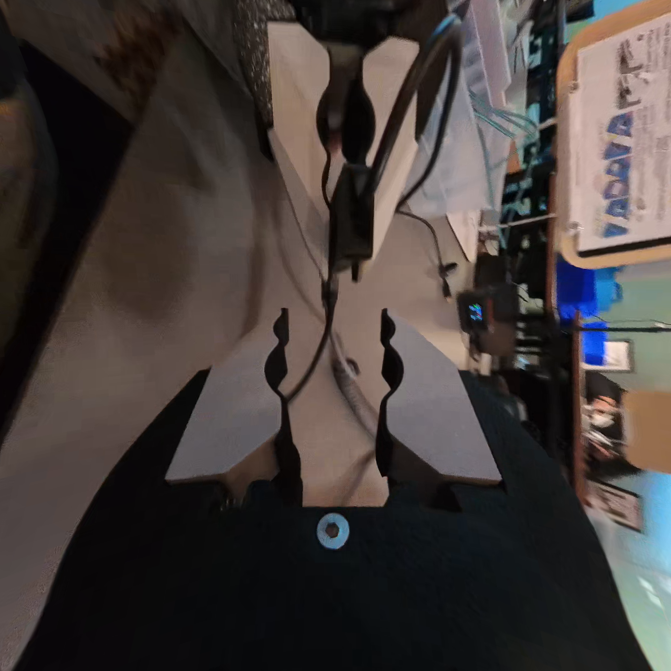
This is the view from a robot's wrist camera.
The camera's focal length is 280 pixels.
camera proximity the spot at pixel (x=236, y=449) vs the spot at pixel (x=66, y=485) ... the spot at pixel (x=236, y=449)
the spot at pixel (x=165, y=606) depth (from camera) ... 4.2 centimetres
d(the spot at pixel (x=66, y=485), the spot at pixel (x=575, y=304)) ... 208.7 centimetres
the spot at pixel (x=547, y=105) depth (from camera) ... 201.6 centimetres
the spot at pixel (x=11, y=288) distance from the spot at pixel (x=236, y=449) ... 20.9 centimetres
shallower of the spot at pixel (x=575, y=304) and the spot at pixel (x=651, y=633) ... the spot at pixel (x=575, y=304)
